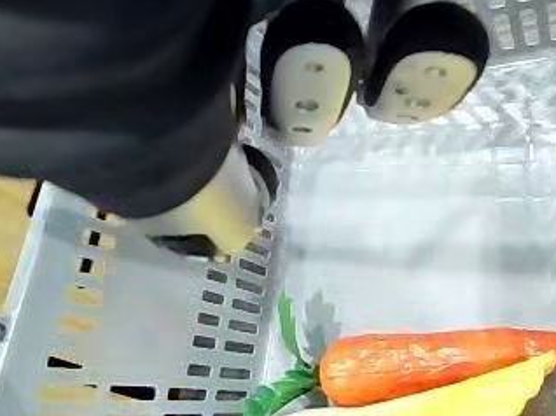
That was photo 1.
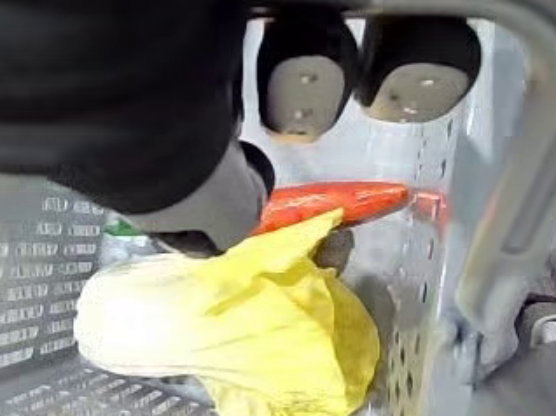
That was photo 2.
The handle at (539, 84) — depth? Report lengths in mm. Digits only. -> 82
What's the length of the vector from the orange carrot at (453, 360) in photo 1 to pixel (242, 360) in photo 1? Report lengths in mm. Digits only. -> 120
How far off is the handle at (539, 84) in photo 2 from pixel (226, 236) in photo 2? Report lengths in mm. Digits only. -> 61
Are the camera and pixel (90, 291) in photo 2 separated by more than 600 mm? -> no
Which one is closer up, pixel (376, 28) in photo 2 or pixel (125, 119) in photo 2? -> pixel (125, 119) in photo 2
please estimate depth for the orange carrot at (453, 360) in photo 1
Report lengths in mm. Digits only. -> 258
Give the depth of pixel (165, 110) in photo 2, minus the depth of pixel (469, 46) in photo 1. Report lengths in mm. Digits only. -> -31
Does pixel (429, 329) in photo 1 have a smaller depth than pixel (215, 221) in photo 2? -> no
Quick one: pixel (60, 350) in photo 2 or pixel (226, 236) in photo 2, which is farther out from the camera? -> pixel (60, 350) in photo 2
